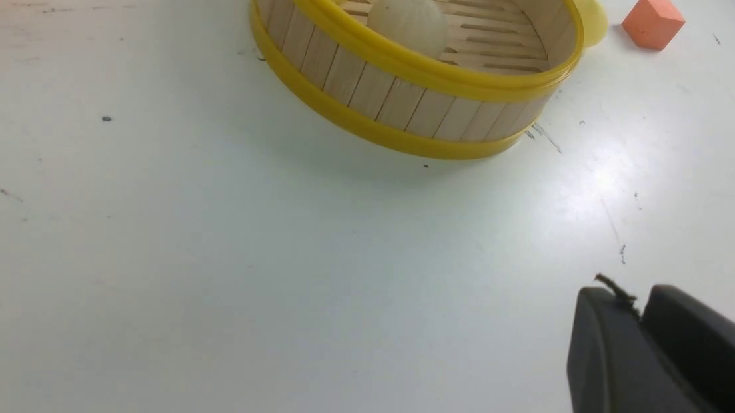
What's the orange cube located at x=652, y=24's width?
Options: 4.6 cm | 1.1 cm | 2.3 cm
4.6 cm
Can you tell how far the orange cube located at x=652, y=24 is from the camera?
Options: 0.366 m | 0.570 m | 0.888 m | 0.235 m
0.570 m
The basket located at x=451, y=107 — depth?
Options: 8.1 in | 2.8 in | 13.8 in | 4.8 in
13.8 in
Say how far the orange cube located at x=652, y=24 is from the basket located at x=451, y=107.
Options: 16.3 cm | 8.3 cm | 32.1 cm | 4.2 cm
32.1 cm
